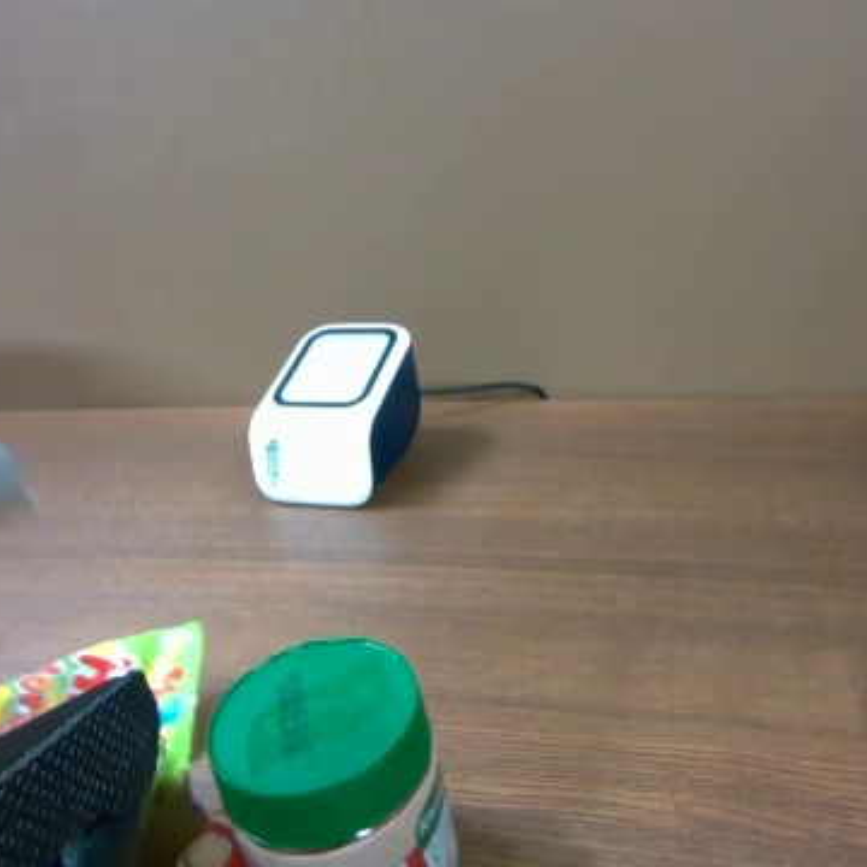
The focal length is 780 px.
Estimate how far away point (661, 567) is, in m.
0.430
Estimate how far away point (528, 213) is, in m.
0.587
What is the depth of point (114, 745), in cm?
8.6
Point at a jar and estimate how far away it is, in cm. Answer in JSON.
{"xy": [323, 755], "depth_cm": 22.1}
